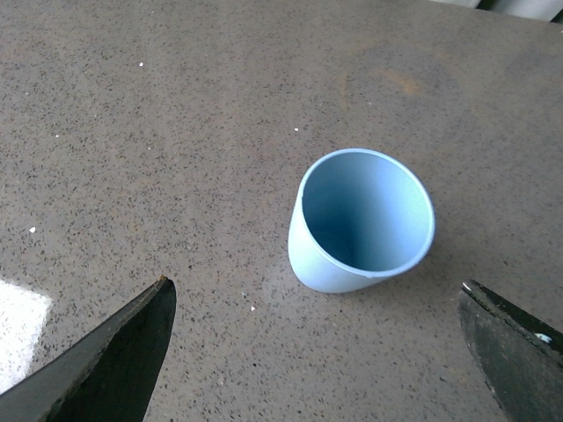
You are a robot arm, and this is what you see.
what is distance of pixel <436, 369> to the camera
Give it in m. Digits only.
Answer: 0.260
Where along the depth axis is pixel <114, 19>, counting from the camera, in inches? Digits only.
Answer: 15.1
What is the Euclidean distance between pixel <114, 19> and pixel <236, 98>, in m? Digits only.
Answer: 0.173
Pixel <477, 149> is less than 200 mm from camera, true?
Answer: No.
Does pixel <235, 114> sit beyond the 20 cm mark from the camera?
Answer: Yes.
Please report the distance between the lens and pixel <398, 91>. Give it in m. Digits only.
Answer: 0.388
